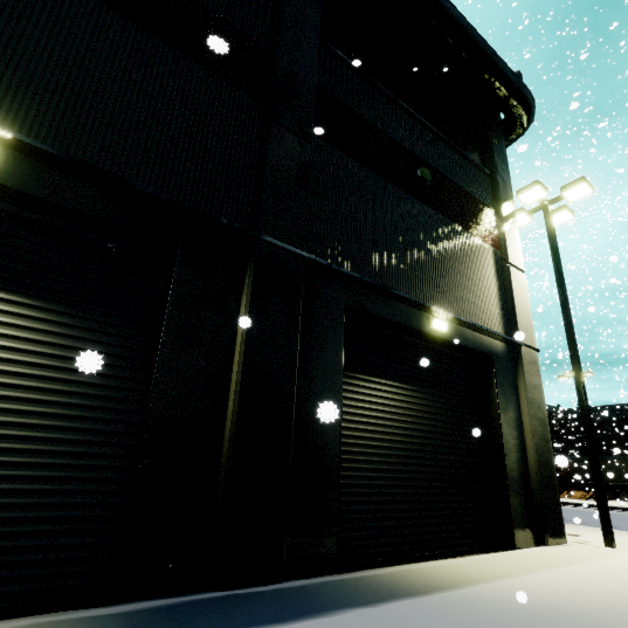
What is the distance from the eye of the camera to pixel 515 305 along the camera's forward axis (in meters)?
10.6

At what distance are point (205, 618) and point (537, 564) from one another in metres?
6.09

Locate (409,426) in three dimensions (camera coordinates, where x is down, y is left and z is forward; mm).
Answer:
(2329, -1991, 7601)

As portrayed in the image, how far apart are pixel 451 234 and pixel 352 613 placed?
29.0 ft

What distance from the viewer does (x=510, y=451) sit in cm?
883

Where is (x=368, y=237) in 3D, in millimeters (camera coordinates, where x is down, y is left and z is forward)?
(-1594, -1177, 8033)

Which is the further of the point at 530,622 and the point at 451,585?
the point at 451,585

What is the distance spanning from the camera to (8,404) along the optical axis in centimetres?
411

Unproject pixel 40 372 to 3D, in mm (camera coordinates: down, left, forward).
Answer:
(693, 3201, 4364)

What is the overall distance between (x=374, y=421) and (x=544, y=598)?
3.45 metres

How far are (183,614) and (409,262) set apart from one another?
7.43 meters

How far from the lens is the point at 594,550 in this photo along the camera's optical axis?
318 inches

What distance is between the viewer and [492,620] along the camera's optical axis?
377 centimetres

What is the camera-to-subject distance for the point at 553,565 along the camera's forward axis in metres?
6.46

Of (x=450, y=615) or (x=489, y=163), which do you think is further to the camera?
(x=489, y=163)

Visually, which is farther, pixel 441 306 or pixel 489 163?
pixel 489 163

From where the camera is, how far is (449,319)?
8761 mm

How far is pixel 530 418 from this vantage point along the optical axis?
941cm

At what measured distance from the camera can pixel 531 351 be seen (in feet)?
34.2

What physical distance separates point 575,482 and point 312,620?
43.6m

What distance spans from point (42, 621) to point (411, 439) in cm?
617

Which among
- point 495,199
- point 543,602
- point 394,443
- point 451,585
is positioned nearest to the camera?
point 543,602

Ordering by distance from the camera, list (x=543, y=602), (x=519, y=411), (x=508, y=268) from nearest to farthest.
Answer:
(x=543, y=602) < (x=519, y=411) < (x=508, y=268)
